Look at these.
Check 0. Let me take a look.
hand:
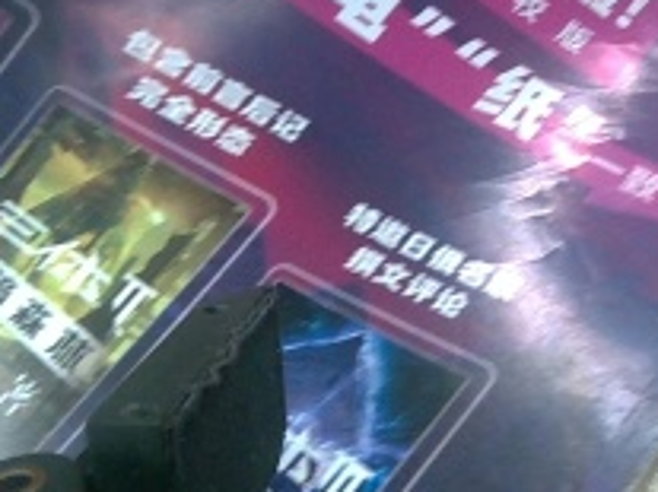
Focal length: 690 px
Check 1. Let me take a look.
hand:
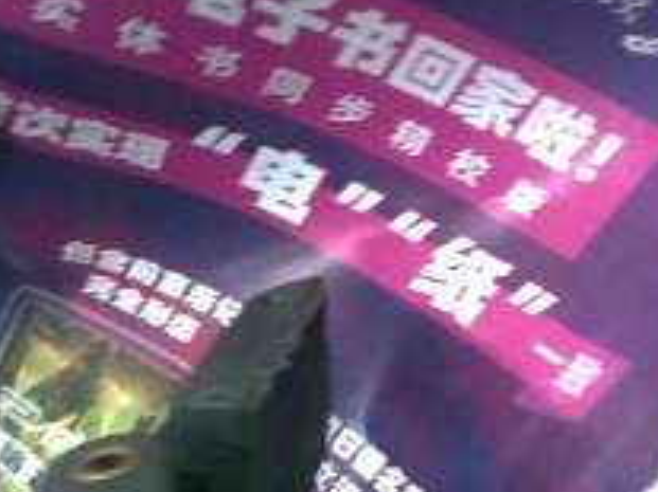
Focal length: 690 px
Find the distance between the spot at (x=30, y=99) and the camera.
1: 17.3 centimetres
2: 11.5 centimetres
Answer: 2: 11.5 centimetres
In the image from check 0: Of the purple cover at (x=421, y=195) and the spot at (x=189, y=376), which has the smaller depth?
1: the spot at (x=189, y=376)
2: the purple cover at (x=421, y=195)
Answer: 1: the spot at (x=189, y=376)
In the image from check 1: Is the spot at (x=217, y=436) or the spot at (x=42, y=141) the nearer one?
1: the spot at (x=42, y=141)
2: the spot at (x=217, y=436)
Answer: 2: the spot at (x=217, y=436)
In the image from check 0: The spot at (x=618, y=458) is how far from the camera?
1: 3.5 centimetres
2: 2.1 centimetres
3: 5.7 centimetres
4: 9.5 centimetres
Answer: 4: 9.5 centimetres
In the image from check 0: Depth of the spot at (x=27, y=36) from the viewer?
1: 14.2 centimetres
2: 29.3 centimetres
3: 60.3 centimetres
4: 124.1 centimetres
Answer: 1: 14.2 centimetres
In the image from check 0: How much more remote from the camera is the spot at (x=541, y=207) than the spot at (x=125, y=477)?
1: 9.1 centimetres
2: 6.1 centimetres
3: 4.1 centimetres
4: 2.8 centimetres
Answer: 3: 4.1 centimetres
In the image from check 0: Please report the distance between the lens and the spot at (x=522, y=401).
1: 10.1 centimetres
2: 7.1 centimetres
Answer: 1: 10.1 centimetres
